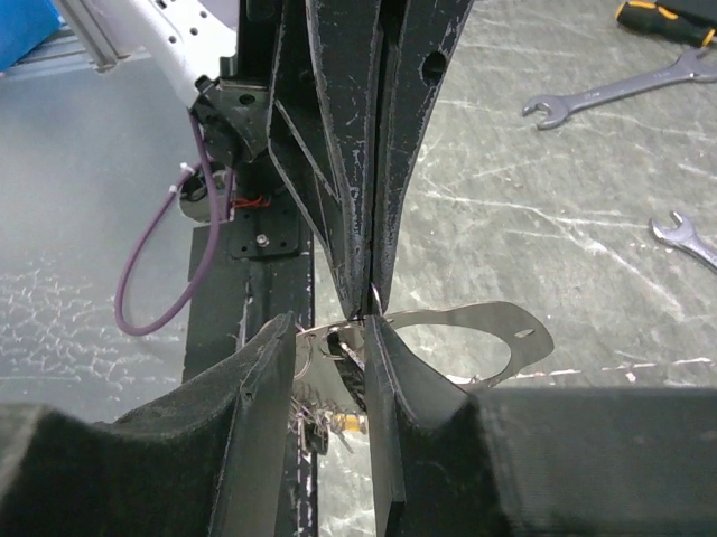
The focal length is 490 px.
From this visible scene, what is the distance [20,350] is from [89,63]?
1.456 feet

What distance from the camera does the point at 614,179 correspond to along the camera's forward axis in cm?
48.0

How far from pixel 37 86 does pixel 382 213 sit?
0.751 meters

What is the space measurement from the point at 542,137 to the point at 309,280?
0.290 meters

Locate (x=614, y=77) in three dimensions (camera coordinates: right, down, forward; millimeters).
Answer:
(287, -214, 545)

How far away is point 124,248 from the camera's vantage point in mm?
516

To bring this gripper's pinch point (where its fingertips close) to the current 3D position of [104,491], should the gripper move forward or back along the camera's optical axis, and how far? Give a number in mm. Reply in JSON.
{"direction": "back", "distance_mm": 108}

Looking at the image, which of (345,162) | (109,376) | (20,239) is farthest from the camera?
(20,239)

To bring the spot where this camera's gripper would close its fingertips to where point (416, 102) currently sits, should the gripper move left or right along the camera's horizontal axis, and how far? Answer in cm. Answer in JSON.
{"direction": "right", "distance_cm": 2.6}

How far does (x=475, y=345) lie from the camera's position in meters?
0.417

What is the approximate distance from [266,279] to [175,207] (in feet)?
0.487

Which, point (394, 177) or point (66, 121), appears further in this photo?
point (66, 121)

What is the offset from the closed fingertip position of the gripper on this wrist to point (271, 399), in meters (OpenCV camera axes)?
(-0.010, 0.010, -0.044)

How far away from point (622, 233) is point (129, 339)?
0.474m

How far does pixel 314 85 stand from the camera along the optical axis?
0.167m

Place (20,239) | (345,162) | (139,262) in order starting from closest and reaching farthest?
(345,162)
(139,262)
(20,239)

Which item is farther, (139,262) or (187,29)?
(139,262)

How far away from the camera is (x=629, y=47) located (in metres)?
0.564

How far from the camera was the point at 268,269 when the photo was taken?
479 millimetres

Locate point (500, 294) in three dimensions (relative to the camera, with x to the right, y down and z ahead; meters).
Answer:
(0.126, 0.024, 0.437)

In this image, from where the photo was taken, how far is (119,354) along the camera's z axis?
454 millimetres

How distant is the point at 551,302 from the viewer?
0.427 m

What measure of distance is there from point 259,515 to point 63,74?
0.796 metres

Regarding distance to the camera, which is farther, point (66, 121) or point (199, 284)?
point (66, 121)

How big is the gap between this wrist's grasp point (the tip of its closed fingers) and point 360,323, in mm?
14

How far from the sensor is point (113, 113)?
629 mm

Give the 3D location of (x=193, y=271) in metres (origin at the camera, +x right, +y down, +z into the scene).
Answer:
(-0.167, 0.003, 0.486)
